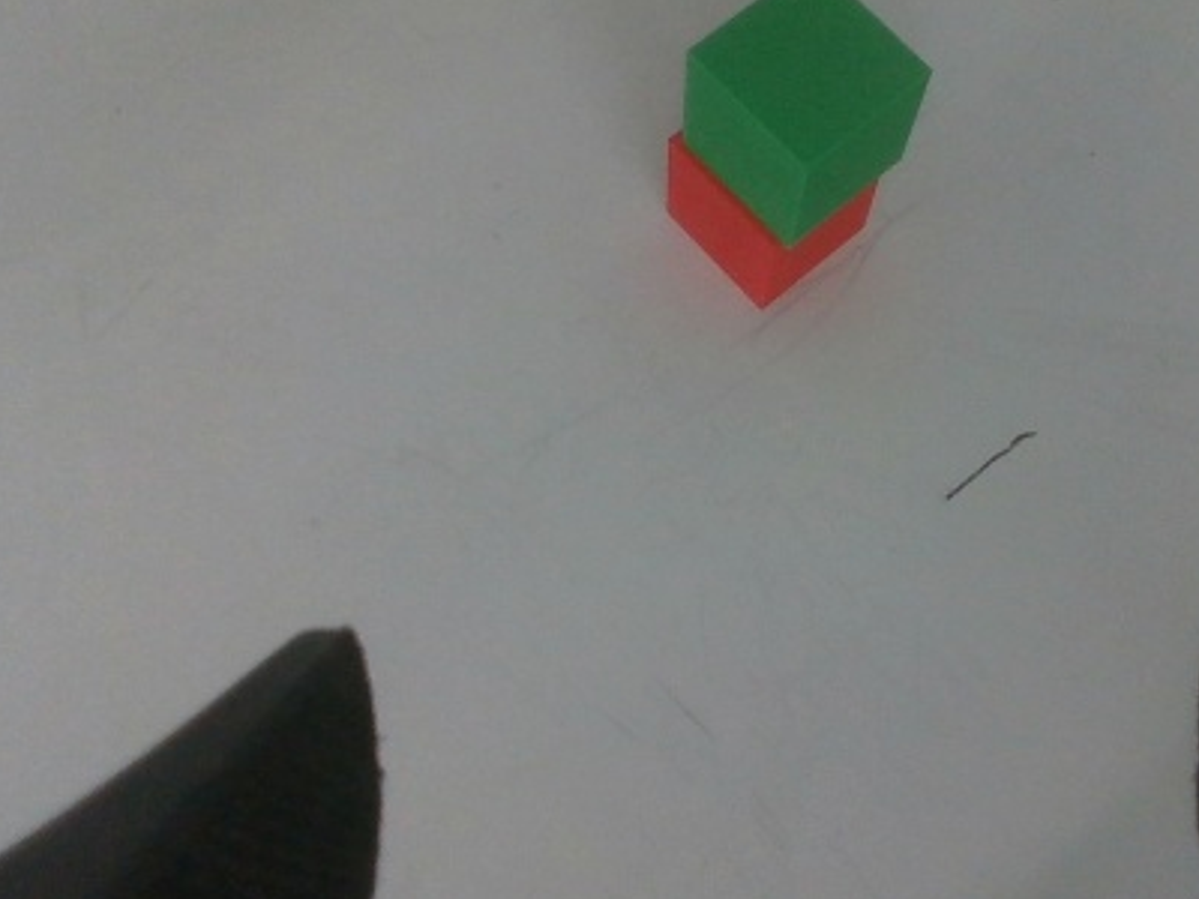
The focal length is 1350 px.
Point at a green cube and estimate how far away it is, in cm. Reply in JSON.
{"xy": [801, 73], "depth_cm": 35.7}
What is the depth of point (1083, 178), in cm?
48.1
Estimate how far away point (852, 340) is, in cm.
45.3
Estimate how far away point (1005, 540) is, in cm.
42.9
